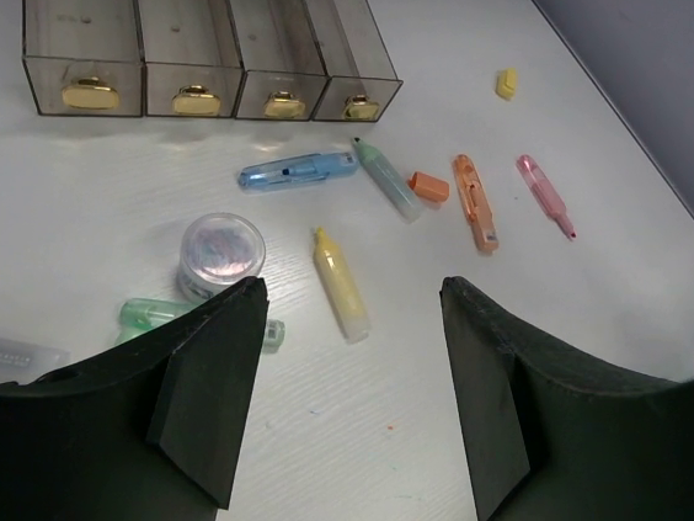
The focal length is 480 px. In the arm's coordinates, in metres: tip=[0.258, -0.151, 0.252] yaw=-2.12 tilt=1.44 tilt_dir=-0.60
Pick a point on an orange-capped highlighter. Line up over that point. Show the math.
Orange-capped highlighter: at (470, 187)
Where the gripper would land: (236, 418)
Offset right in the image ≈ 0.215 m
Offset up in the image ≈ 0.252 m
Image right, in the arm's axes = (cos(yaw), sin(yaw)) = (cos(-2.12), sin(-2.12)) = (-0.522, -0.853)
Image up, in the arm's axes = (-sin(yaw), cos(yaw)) = (0.853, -0.522)
Move = offset right * image right + offset up * image up = 0.215 * (-0.522, -0.853) + 0.252 * (0.853, -0.522) = (0.103, -0.315) m
New position = tip + move = (0.258, -0.151) + (0.103, -0.315) = (0.361, -0.466) m
Distance to move = sqrt(0.103^2 + (-0.315)^2) = 0.331 m
Lined up before moving (within 0.02 m)? 0.331 >= 0.02, so no
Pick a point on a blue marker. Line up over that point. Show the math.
Blue marker: at (316, 166)
Where the gripper would land: (236, 418)
Offset right in the image ≈ 0.040 m
Offset up in the image ≈ 0.225 m
Image right, in the arm's axes = (cos(yaw), sin(yaw)) = (cos(-2.12), sin(-2.12)) = (-0.522, -0.853)
Image up, in the arm's axes = (-sin(yaw), cos(yaw)) = (0.853, -0.522)
Move = offset right * image right + offset up * image up = 0.040 * (-0.522, -0.853) + 0.225 * (0.853, -0.522) = (0.171, -0.152) m
New position = tip + move = (0.258, -0.151) + (0.171, -0.152) = (0.429, -0.303) m
Distance to move = sqrt(0.171^2 + (-0.152)^2) = 0.229 m
Lined up before moving (within 0.02 m)? 0.229 >= 0.02, so no
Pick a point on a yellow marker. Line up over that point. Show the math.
Yellow marker: at (327, 256)
Where the gripper would land: (236, 418)
Offset right in the image ≈ 0.057 m
Offset up in the image ≈ 0.135 m
Image right, in the arm's axes = (cos(yaw), sin(yaw)) = (cos(-2.12), sin(-2.12)) = (-0.522, -0.853)
Image up, in the arm's axes = (-sin(yaw), cos(yaw)) = (0.853, -0.522)
Move = offset right * image right + offset up * image up = 0.057 * (-0.522, -0.853) + 0.135 * (0.853, -0.522) = (0.085, -0.119) m
New position = tip + move = (0.258, -0.151) + (0.085, -0.119) = (0.343, -0.270) m
Distance to move = sqrt(0.085^2 + (-0.119)^2) = 0.146 m
Lined up before moving (within 0.02 m)? 0.146 >= 0.02, so no
